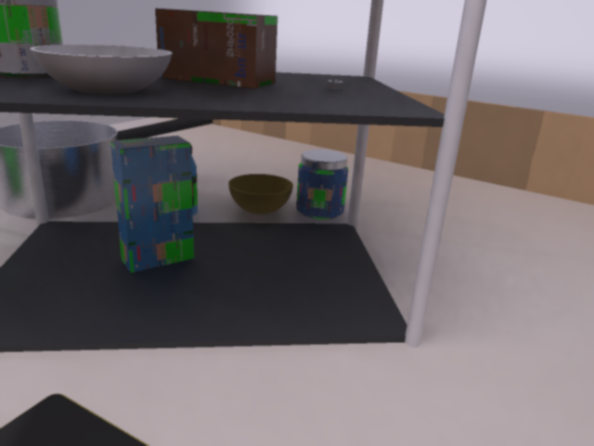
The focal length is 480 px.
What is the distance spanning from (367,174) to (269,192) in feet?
0.958

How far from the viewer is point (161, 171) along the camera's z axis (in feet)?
1.919

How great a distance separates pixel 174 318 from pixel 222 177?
0.520m

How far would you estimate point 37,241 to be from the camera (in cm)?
67.7

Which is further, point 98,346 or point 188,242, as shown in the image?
point 188,242

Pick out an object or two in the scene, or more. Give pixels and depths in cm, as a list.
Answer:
- bowl (260, 187): 88.9 cm
- pot (70, 168): 74.8 cm
- jar (322, 184): 79.7 cm

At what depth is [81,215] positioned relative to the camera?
0.785 meters

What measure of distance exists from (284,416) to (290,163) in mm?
775

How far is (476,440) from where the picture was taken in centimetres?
40.6

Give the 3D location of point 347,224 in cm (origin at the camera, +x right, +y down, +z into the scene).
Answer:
(8.3, 0.2, 79.5)

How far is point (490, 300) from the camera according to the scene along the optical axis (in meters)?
0.616

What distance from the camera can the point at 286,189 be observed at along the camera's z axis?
0.866m

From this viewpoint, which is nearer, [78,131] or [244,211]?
[244,211]

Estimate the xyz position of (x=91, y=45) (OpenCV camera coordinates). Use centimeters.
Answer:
(-21.1, -18.1, 49.6)

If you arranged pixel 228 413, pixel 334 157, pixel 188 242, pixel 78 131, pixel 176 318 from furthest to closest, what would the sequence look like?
pixel 78 131 → pixel 334 157 → pixel 188 242 → pixel 176 318 → pixel 228 413

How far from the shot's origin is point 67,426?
1.267 feet

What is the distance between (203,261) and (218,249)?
0.041 m

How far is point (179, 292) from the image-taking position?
22.72 inches
